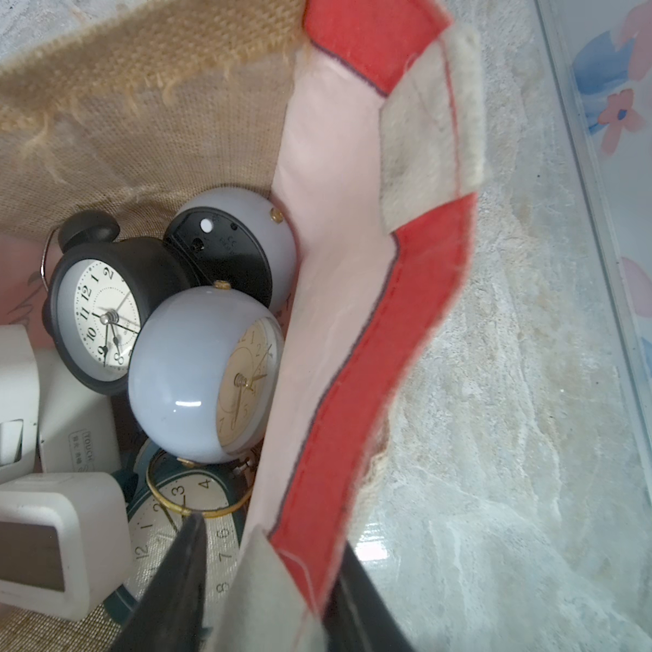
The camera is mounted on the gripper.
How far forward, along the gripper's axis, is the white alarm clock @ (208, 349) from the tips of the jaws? That'd be 8.6 cm.
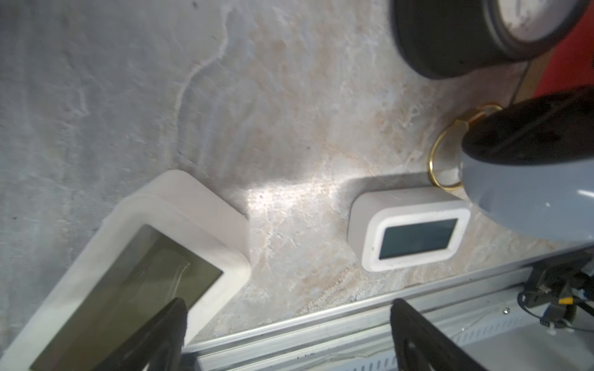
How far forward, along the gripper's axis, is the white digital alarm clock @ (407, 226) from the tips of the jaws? That'd be 6.0 cm.
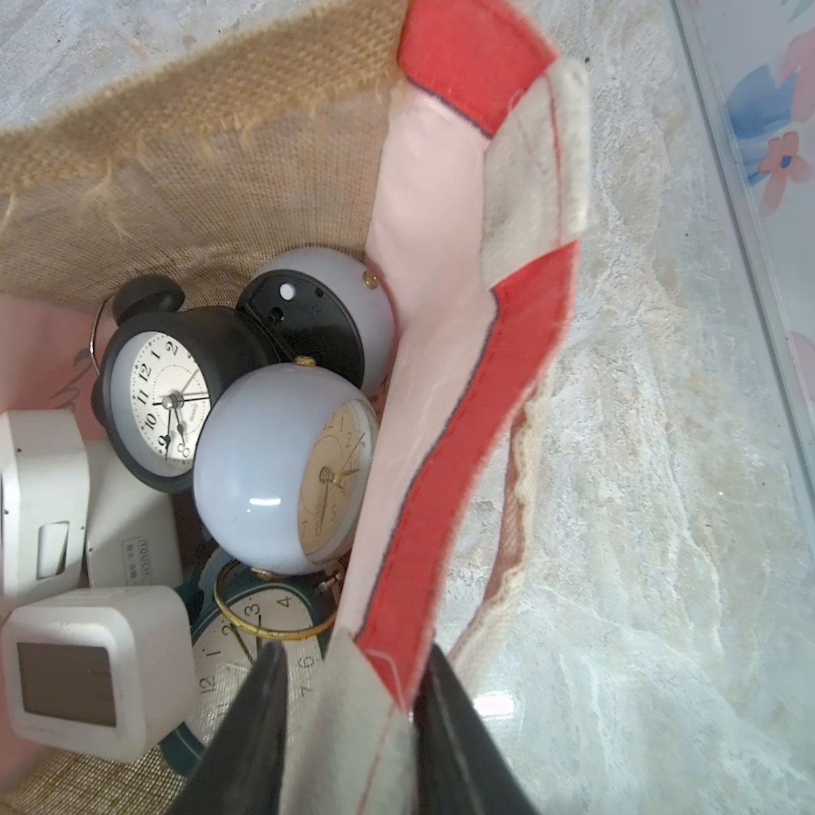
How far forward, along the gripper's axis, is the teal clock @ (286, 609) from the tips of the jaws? That'd be 8.8 cm.
